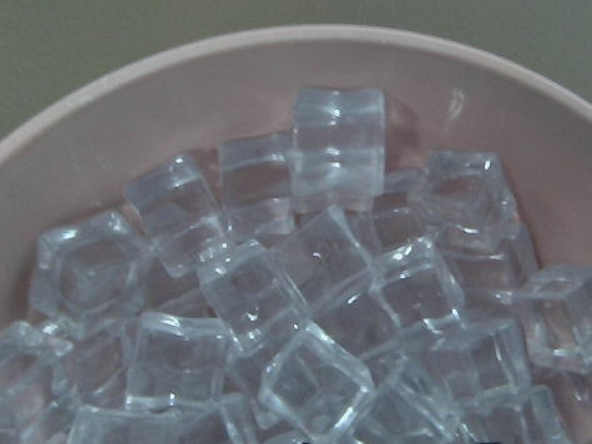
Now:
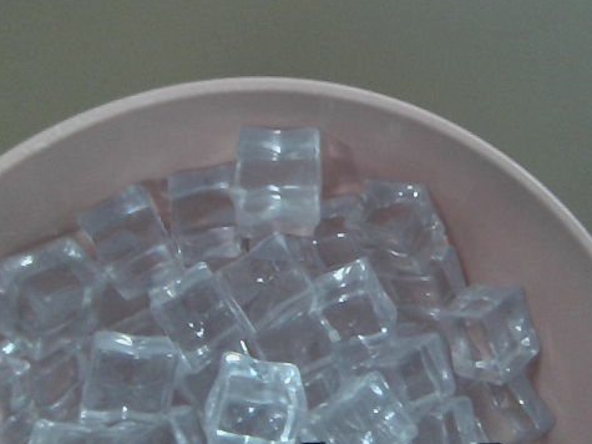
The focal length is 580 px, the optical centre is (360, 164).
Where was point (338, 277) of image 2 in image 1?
[398, 257]
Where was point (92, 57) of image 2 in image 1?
[135, 31]
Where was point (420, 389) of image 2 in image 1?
[492, 379]
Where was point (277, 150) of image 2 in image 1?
[336, 113]
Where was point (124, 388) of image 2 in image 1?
[171, 372]
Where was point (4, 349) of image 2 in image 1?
[45, 330]
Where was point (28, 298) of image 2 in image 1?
[71, 273]
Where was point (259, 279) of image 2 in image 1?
[316, 255]
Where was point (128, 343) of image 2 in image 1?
[176, 324]
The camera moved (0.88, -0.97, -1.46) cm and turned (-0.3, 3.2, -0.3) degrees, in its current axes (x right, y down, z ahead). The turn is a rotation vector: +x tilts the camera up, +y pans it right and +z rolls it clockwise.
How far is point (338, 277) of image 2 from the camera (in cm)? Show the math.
In image 1: (398, 257)
Lens distortion: small
Without the rotation = (398, 257) rotated by (0.3, -3.2, 0.3) degrees = (365, 254)
Disparity in x = 365 - 338 = 27 px
Pixels from centre = 365 - 360 = 5 px
Depth = (focal length * move right - pixels from centre * move ahead) / disparity = (580 * 0.88 - 5 * (-1.46)) / 27 = (510.4 - (-7.3)) / 27 = 517.7 / 27 = 19.2 cm
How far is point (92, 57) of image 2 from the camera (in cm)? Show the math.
In image 1: (135, 31)
Lens distortion: small
Without the rotation = (135, 31) rotated by (0.3, -3.2, 0.3) degrees = (97, 23)
Disparity in y = 23 - 57 = -34 px
Pixels from centre = 23 - 164 = -141 px
Depth = (focal length * move down - pixels from centre * move ahead) / disparity = (580 * (-0.97) - (-141) * (-1.46)) / (-34) = (-562.6 - 205.86) / (-34) = -768.46 / (-34) = 22.6 cm
